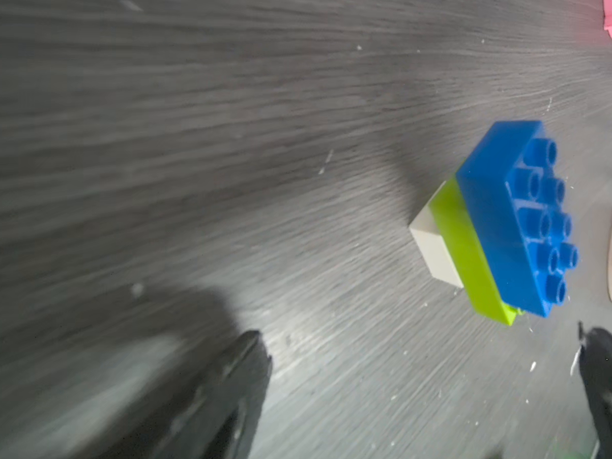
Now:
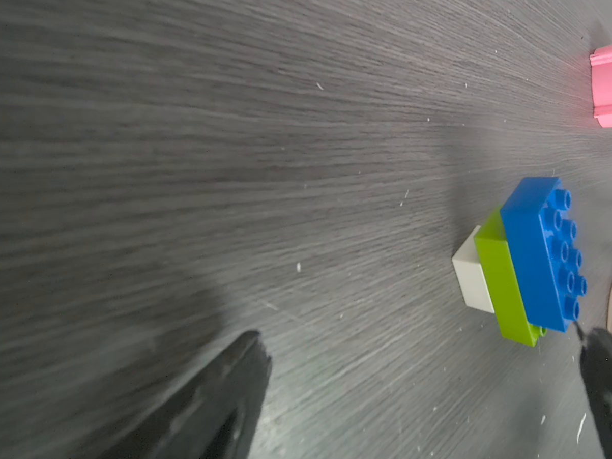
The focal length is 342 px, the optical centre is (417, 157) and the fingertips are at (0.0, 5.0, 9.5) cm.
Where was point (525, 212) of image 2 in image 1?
[489, 176]
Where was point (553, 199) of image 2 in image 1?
[531, 154]
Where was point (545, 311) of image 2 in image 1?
[521, 294]
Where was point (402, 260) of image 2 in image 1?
[330, 244]
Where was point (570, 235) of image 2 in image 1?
[554, 199]
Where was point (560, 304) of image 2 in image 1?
[540, 287]
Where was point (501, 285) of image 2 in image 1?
[467, 261]
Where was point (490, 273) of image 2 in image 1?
[454, 247]
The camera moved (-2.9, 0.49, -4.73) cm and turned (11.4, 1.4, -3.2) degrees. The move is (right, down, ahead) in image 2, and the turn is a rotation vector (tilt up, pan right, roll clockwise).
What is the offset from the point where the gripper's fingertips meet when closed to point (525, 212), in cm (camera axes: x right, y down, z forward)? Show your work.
In image 1: (489, 176)
Lens distortion: small
Corrected for the turn = (489, 176) rotated by (-11.4, -1.4, 3.2) degrees = (479, 250)
Parallax in x = 479 − 525 = -46 px
Pixels from centre = 479 − 417 = 62 px
Depth = (focal length × move right − pixels from centre × move ahead) / parallax = (342 × (-2.9) − 62 × (-4.73)) / (-46) = (-991.8 − (-293.26)) / (-46) = -698.54 / (-46) = 15.2 cm
Right of the camera = (x − centre x) × depth / focal length = (525 − 417) × 15.2 / 342 = 4.8 cm
Down from the camera = (y − centre y) × depth / focal length = (212 − 157) × 15.2 / 342 = 2.4 cm
From the fingertips = (right, down, depth) − fingertips = (4.8, 2.4, 15.2) − (0.0, 5.0, 9.5) = (4.8, -2.6, 5.7) cm
Between the fingers? no
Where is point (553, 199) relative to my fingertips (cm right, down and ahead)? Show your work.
In image 1: (531, 154)
Lens distortion: small
Corrected for the turn = (531, 154) rotated by (-11.4, -1.4, 3.2) degrees = (522, 229)
Parallax in x = 522 − 553 = -31 px
Pixels from centre = 522 − 417 = 105 px
Depth = (focal length × move right − pixels from centre × move ahead) / parallax = (342 × (-2.9) − 105 × (-4.73)) / (-31) = (-991.8 − (-496.65)) / (-31) = -495.15 / (-31) = 16.0 cm
Right of the camera = (x − centre x) × depth / focal length = (553 − 417) × 16.0 / 342 = 6.4 cm
Down from the camera = (y − centre y) × depth / focal length = (199 − 157) × 16.0 / 342 = 2.0 cm
From the fingertips = (right, down, depth) − fingertips = (6.4, 2.0, 16.0) − (0.0, 5.0, 9.5) = (6.4, -3.0, 6.5) cm
Between the fingers? no
